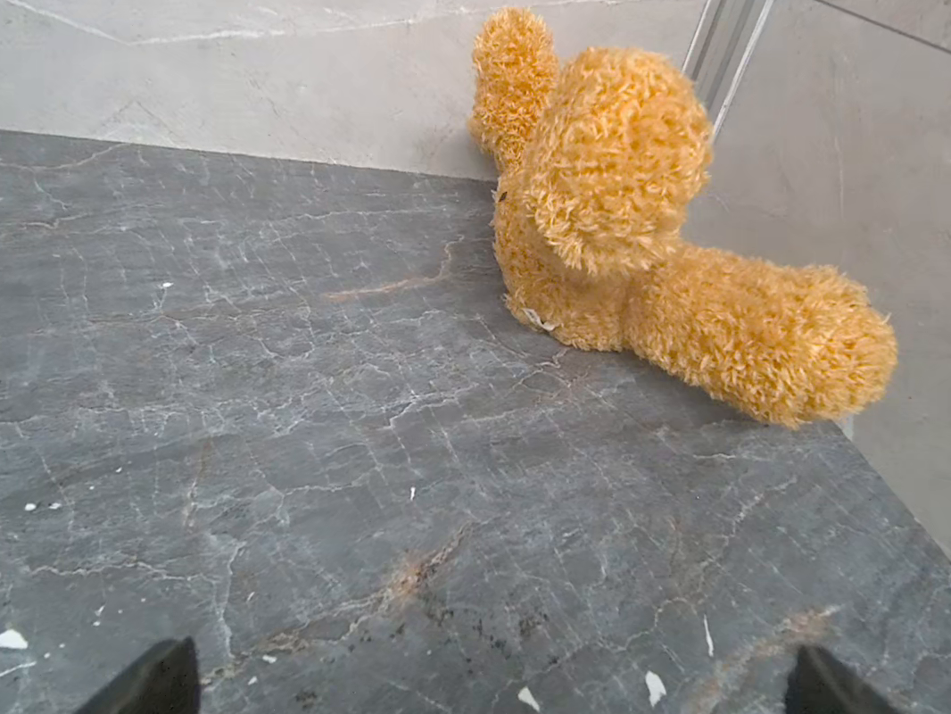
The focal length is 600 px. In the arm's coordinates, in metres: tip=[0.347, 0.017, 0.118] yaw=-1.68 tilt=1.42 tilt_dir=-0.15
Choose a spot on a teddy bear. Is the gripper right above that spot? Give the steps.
Teddy bear: pixel (610, 201)
Spot straight below the gripper: below the picture
Error right in the picture ~ 0.034 m
Error up in the picture ~ 0.145 m
Picture right, in the arm's axes = (cos(yaw), sin(yaw)) = (cos(-1.68), sin(-1.68)) = (-0.109, -0.994)
Picture up, in the arm's axes = (-sin(yaw), cos(yaw)) = (0.994, -0.109)
Move = error right * picture right + error up * picture up = 0.034 * (-0.109, -0.994) + 0.145 * (0.994, -0.109) = (0.140, -0.050) m
New position = tip + move = (0.347, 0.017) + (0.140, -0.050) = (0.487, -0.033) m
Distance to move = sqrt(0.140**2 + (-0.050)**2) = 0.149 m
Lined up (within 0.02 m)? 0.149 >= 0.02, so no
